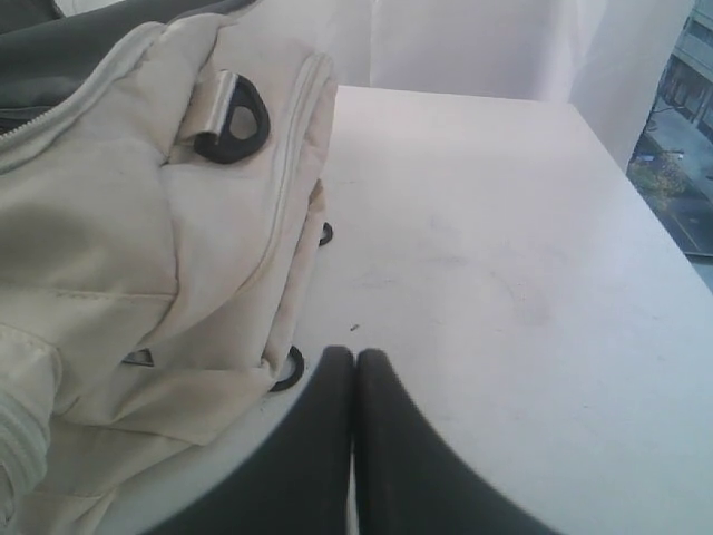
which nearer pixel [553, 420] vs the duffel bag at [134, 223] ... the duffel bag at [134, 223]
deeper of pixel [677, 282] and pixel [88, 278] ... pixel [677, 282]
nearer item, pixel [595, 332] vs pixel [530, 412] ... pixel [530, 412]
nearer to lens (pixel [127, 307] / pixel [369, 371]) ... pixel [369, 371]
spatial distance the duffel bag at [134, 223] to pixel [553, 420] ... 0.251 metres
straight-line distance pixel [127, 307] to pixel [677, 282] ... 0.402 metres
